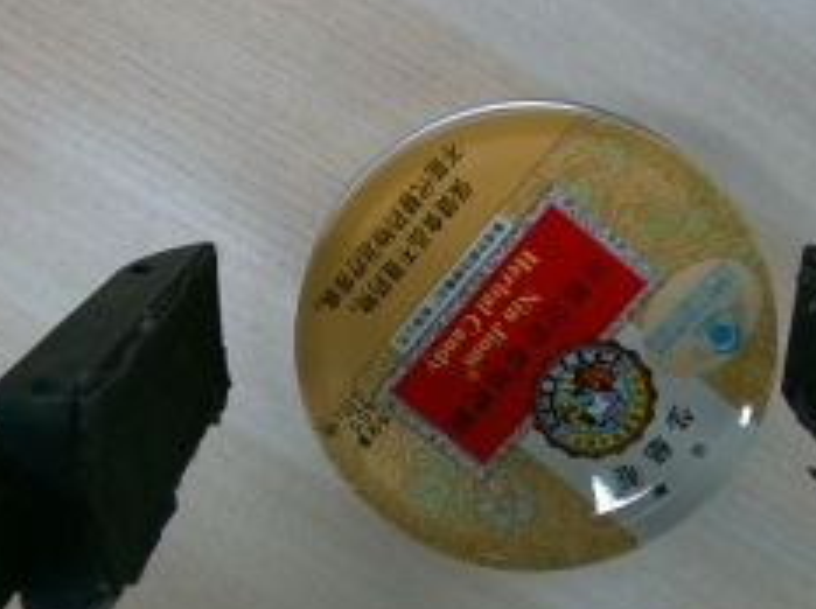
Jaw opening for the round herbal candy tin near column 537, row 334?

2.7 inches

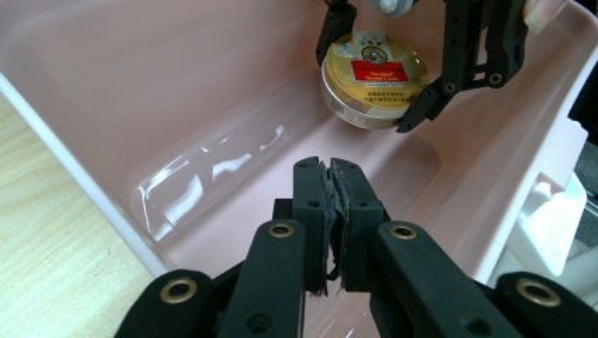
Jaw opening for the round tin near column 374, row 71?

2.4 inches

